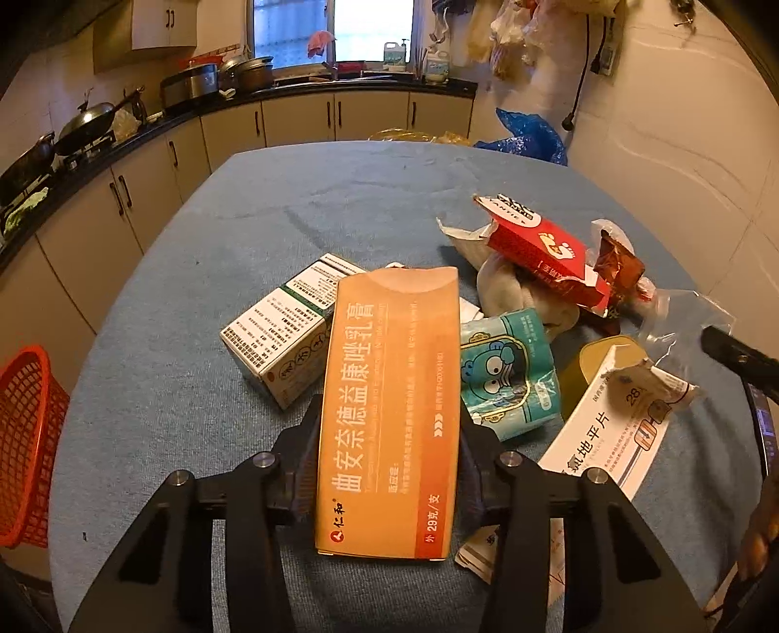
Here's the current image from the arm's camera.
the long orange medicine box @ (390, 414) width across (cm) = 5
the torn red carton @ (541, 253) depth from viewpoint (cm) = 13
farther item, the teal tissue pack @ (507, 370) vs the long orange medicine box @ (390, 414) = teal tissue pack
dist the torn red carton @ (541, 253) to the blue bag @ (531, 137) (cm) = 83
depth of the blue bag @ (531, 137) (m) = 0.68
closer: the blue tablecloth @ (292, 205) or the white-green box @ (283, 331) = white-green box
